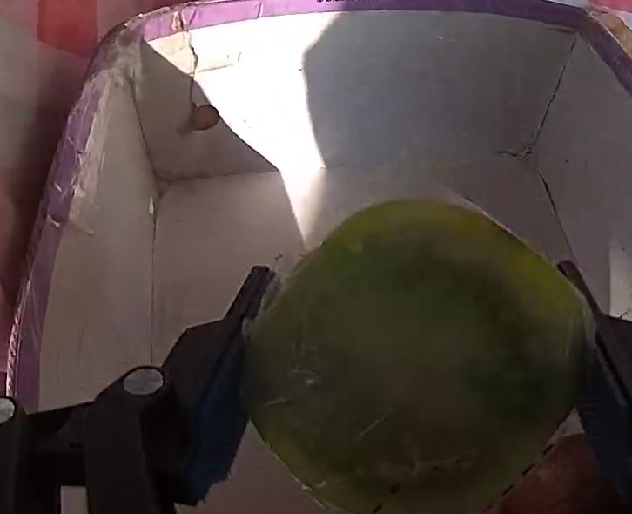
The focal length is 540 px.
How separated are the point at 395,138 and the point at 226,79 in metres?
0.106

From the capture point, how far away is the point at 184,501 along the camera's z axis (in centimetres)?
7.8

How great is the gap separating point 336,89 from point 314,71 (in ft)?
0.056

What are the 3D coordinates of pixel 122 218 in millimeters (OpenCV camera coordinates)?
(-92, -15, 242)

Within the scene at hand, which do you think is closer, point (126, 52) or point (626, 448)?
point (626, 448)

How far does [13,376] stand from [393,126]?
0.238 m

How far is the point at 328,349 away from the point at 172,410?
29 mm

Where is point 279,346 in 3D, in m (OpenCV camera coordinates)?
(-0.007, 0.016, 0.095)

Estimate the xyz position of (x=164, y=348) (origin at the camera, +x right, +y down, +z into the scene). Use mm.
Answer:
(-79, 49, 268)

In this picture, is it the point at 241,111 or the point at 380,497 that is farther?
the point at 241,111

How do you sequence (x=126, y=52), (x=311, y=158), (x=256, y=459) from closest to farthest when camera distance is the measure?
(x=126, y=52) → (x=256, y=459) → (x=311, y=158)

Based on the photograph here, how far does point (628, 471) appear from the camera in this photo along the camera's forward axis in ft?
0.219

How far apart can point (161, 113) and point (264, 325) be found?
206mm

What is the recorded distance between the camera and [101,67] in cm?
20.7

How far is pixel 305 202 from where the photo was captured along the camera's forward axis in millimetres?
310

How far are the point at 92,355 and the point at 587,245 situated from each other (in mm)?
255

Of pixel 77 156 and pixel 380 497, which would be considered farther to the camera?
pixel 77 156

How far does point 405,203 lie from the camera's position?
9.7 centimetres

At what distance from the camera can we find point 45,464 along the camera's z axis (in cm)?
7.8

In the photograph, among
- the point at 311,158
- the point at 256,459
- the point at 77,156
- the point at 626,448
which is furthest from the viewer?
the point at 311,158

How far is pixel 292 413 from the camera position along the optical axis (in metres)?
0.092

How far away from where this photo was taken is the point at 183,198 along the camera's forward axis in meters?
0.309

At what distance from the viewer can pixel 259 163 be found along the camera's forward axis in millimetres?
315
